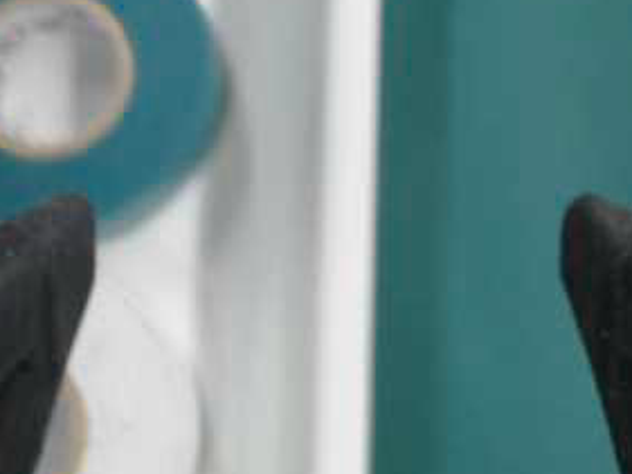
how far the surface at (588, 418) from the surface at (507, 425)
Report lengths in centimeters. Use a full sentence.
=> Going straight from the surface at (588, 418) to the surface at (507, 425) covers 1.7 centimeters.
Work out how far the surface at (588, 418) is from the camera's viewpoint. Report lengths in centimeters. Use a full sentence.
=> From where the picture was taken, the surface at (588, 418) is about 29.8 centimeters away.
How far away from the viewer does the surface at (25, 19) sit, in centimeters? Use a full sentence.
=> Looking through the camera, the surface at (25, 19) is about 30.7 centimeters away.
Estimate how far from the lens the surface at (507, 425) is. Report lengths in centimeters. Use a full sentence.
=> Seen from the camera, the surface at (507, 425) lies at a depth of 30.0 centimeters.
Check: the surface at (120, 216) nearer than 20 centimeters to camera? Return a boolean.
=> false
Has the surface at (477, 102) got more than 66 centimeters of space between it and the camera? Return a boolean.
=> false
